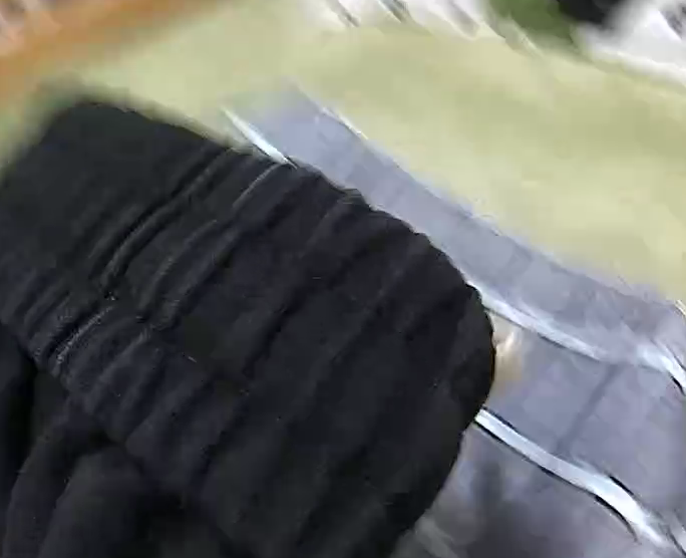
Looking through the camera, the spot at 311,110 is about thirteen inches away.
The z-distance from the camera to the spot at 655,163 is twelve inches.
The z-distance from the camera to the spot at 625,378 is seven inches.
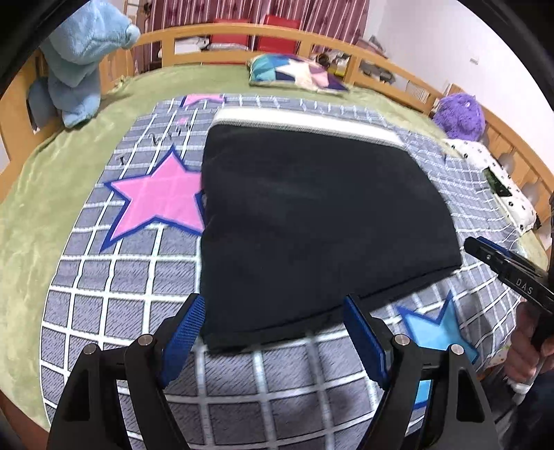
Looking through the camera, the spot at 309,108 is about eighteen inches away.
The z-distance from the camera to the spot at 429,213 is eight inches.
The z-distance from the camera to the spot at 291,413 is four inches.
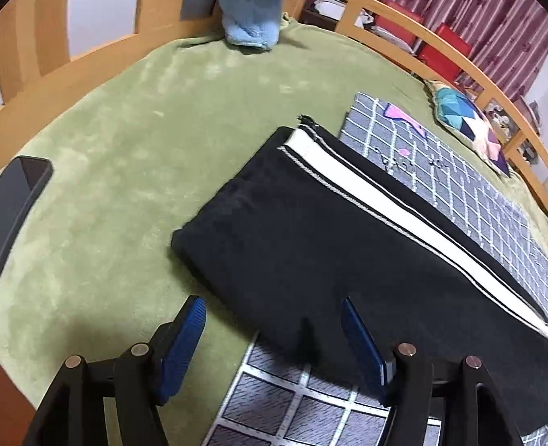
Looking through the camera, the spot at 343,59 is about twenty-four inches away.
The z-distance from the camera to the spot at 74,143 is seven inches.
The z-distance from the camera to the spot at 94,122 is eight inches.
